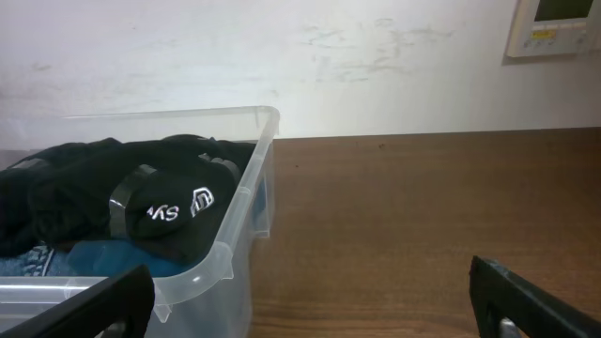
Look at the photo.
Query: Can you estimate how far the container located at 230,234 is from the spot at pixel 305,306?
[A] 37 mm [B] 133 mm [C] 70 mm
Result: B
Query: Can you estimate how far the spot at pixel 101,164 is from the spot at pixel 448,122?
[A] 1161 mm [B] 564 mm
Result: B
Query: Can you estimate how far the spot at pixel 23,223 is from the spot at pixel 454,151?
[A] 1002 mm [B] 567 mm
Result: B
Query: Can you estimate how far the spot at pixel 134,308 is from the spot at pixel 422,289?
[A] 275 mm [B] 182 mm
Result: A
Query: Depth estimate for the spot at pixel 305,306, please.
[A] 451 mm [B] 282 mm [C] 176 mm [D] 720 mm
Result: B
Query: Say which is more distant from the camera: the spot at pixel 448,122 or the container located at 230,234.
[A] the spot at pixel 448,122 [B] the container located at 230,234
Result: A
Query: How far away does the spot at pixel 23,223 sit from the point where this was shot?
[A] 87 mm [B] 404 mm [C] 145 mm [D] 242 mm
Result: D
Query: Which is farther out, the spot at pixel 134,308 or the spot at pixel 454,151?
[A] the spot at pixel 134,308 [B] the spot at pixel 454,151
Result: B
